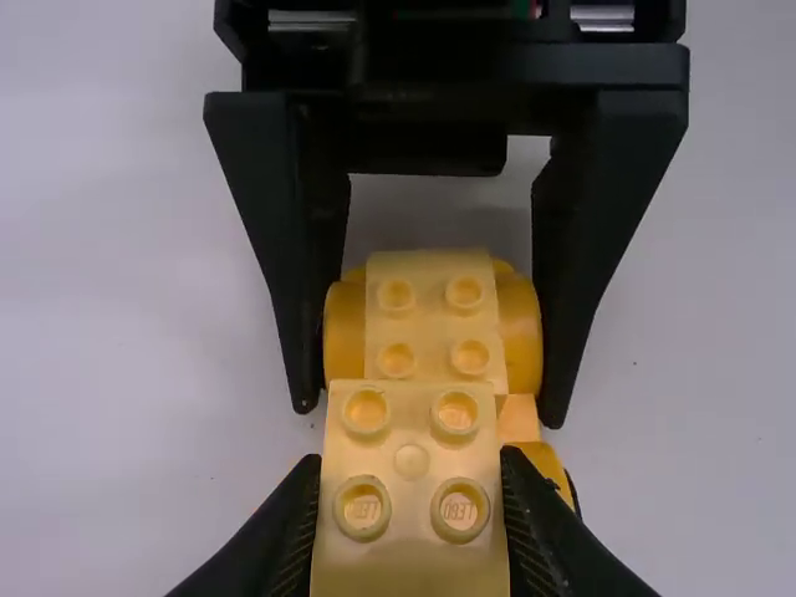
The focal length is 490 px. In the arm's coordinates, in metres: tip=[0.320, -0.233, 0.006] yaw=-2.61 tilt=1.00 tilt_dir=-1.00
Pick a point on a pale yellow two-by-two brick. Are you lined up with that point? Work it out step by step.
Pale yellow two-by-two brick: at (411, 449)
Where the gripper would land, going straight down: (411, 479)
Offset right in the picture: about 0.001 m
Offset up in the picture: about 0.004 m
Picture right, in the arm's axes = (cos(yaw), sin(yaw)) = (cos(-2.61), sin(-2.61)) = (-0.862, -0.507)
Picture up, in the arm's axes = (-sin(yaw), cos(yaw)) = (0.507, -0.862)
Move = offset right * picture right + offset up * picture up = 0.001 * (-0.862, -0.507) + 0.004 * (0.507, -0.862) = (0.001, -0.004) m
New position = tip + move = (0.320, -0.233) + (0.001, -0.004) = (0.321, -0.237) m
Length of the move = sqrt(0.001^2 + (-0.004)^2) = 0.004 m
Lined up (within 0.02 m)? 0.004 < 0.02, so yes
